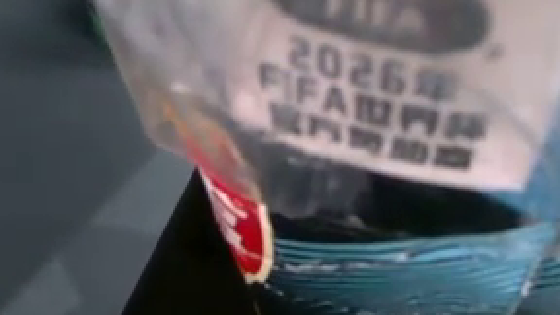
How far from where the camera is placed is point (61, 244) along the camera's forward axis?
0.264 metres

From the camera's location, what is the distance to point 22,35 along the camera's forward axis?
1.087 feet

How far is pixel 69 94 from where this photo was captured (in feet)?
1.017

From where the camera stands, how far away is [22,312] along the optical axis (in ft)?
0.813

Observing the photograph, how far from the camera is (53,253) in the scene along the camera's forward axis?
0.860 feet

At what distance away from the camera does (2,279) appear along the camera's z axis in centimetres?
25.5

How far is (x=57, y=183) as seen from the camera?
28.0 centimetres

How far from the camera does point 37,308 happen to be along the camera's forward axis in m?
0.249

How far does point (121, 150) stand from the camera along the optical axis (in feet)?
0.958
